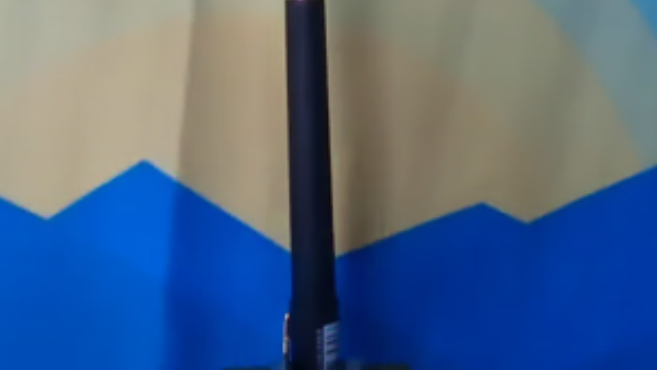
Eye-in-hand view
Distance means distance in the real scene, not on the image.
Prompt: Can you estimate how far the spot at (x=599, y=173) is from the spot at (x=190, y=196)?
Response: About 5.0 in apart.

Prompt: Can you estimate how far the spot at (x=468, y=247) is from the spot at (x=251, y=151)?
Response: About 3.0 in apart.

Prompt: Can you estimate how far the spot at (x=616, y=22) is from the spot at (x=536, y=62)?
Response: About 1.1 in apart.

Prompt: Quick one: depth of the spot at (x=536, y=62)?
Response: That's 11.5 in.

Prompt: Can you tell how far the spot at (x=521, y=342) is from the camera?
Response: 12.4 in from the camera.

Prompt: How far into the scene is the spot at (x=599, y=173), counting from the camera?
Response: It's about 12.1 in away.

